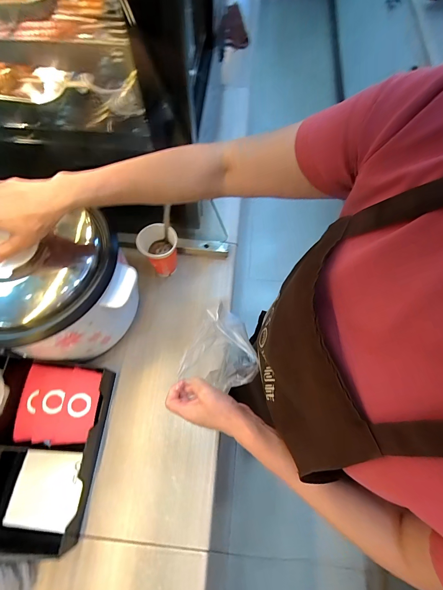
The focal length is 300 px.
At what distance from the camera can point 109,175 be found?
0.372 m

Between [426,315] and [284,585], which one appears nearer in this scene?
[426,315]

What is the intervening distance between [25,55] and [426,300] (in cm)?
56.1

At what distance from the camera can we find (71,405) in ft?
1.747

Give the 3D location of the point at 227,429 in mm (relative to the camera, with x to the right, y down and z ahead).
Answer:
(8, 179, 396)

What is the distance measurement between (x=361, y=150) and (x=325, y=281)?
11.9 cm

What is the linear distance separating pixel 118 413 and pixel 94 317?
21.1 centimetres

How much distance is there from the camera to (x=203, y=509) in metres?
0.515

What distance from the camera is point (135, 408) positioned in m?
0.575

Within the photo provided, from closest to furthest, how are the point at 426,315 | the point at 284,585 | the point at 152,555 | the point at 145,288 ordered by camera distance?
the point at 426,315, the point at 152,555, the point at 145,288, the point at 284,585

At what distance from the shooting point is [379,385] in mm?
211

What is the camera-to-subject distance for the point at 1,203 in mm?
351

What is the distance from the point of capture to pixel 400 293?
0.694 ft

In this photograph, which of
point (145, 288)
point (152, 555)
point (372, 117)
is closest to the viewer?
point (372, 117)

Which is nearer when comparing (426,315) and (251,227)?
(426,315)

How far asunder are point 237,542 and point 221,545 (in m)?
0.065

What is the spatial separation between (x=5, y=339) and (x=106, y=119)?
42.2cm

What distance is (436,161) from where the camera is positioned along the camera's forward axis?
214mm

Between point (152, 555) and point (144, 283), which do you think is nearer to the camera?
point (152, 555)

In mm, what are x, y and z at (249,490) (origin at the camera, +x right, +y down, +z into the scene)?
(117, 810, 1235)

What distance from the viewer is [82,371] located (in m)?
0.552

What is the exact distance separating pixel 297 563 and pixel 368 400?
1356mm

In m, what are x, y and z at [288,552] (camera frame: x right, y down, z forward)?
(0.262, 1.004, 1.160)
